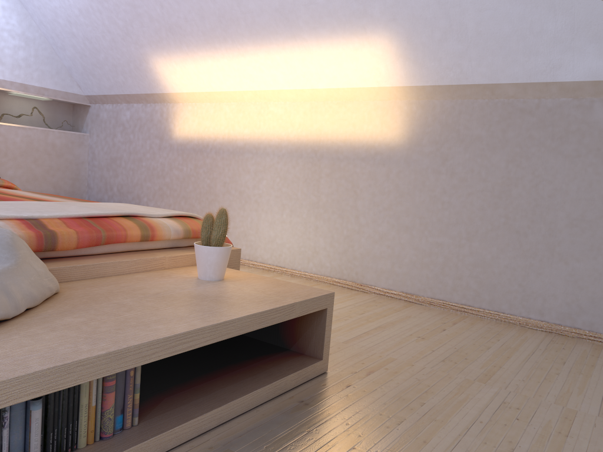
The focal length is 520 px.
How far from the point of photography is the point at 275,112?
3.79 meters

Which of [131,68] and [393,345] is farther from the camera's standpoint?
[131,68]

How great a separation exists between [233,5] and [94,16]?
4.62 ft

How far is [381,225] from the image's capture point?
3.34 metres

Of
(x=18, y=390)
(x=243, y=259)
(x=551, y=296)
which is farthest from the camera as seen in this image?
(x=243, y=259)

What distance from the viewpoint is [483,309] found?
2998 mm

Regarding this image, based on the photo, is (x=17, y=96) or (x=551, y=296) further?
(x=17, y=96)

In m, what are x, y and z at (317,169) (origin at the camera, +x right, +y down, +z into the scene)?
(0.11, -0.39, 3.60)

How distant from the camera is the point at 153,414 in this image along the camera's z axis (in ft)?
4.57

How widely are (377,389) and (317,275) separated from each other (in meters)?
1.81

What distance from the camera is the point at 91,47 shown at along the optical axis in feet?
14.3

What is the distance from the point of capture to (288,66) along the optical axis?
3.48m

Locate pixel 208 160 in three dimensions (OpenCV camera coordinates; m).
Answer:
(-0.74, -0.52, 4.18)

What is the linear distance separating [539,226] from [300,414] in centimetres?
187

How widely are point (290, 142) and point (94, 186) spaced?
2335 mm

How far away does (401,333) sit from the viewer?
2534mm

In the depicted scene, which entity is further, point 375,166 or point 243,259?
point 243,259

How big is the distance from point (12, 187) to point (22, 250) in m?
2.28

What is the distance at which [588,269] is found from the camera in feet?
8.83

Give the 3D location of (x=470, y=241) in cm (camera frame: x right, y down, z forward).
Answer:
(98, 9, 303)

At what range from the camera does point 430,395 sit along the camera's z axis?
5.97 ft

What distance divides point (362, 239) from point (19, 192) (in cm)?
207

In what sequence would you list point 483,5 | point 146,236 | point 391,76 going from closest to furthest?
point 146,236
point 483,5
point 391,76
